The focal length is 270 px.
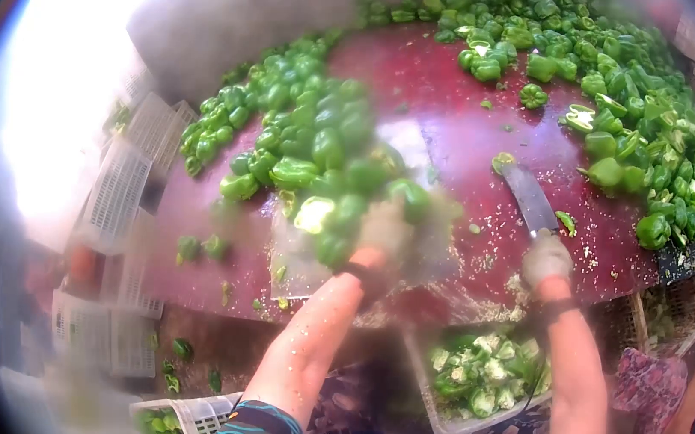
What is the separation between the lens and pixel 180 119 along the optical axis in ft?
3.869

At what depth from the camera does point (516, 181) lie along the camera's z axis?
46.8 centimetres

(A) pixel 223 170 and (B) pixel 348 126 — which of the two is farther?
(A) pixel 223 170

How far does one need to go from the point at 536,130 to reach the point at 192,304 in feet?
3.413

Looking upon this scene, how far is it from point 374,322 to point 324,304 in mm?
204

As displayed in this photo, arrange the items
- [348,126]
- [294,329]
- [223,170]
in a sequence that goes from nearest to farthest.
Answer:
[294,329] → [348,126] → [223,170]

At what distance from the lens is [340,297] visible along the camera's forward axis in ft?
1.080

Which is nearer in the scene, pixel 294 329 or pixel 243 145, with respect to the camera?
pixel 294 329

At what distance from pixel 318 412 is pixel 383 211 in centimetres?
33.4

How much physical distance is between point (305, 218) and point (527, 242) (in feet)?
1.531

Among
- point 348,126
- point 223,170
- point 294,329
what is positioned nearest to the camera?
point 294,329

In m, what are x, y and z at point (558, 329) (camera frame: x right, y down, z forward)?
(0.274, 0.147, 0.239)

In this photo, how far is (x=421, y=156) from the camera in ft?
1.892

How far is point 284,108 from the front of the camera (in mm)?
815

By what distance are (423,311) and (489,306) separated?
126mm

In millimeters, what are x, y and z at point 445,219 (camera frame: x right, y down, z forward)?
(194, 5, 501)

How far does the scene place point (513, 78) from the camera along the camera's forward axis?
1.970 ft

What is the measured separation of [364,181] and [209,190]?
549mm

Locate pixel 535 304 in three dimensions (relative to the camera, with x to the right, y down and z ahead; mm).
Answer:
(349, 163, 381)

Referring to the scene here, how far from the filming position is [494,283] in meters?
0.428

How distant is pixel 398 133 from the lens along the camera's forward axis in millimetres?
613

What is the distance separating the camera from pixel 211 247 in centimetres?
62.3
